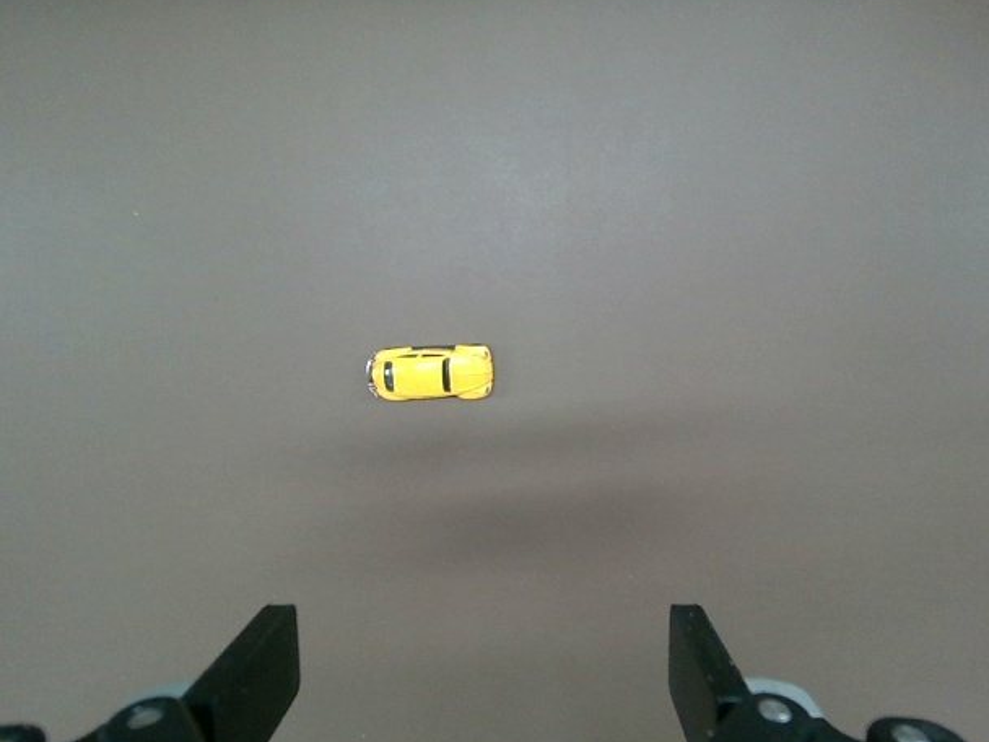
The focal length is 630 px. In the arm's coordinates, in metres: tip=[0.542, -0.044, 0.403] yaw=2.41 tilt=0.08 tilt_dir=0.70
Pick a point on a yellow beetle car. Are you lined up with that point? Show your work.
Yellow beetle car: at (431, 371)
Going straight down, the gripper lands at: (519, 369)
Error right in the image ≈ -0.073 m
Error up in the image ≈ 0.005 m
Image right, in the arm's axes = (cos(yaw), sin(yaw)) = (cos(2.41), sin(2.41)) = (-0.744, 0.668)
Image up, in the arm's axes = (-sin(yaw), cos(yaw)) = (-0.668, -0.744)
Move = error right × image right + error up × image up = -0.073 × (-0.744, 0.668) + 0.005 × (-0.668, -0.744) = (0.051, -0.052) m
Target = tip + move = (0.542, -0.044) + (0.051, -0.052) = (0.593, -0.096) m
Distance to move = √(0.051² + (-0.052)²) = 0.073 m
Lined up (within 0.02 m)? 0.073 ≥ 0.02, so no
